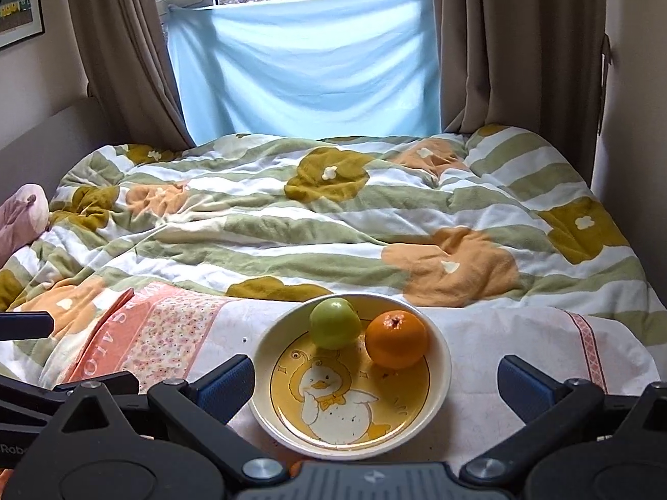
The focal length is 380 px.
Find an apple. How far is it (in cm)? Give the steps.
Pixel: (335, 326)
Endpoints: (310, 335), (356, 312)
Apparent size = √((356 - 310)² + (335 - 312)²) = 51 px
Actual size ≈ 5.4 cm
Distance = focal length × actual size / apparent size = 380 × 5.4 / 51 = 40.2 cm
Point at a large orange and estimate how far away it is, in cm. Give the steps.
Pixel: (397, 340)
Endpoints: (367, 351), (425, 328)
Apparent size = √((425 - 367)² + (351 - 328)²) = 62 px
Actual size ≈ 6.2 cm
Distance = focal length × actual size / apparent size = 380 × 6.2 / 62 = 38.0 cm
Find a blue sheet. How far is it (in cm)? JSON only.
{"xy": [340, 64], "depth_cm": 140.1}
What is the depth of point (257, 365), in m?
0.37
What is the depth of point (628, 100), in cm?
95.0
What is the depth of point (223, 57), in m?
1.40
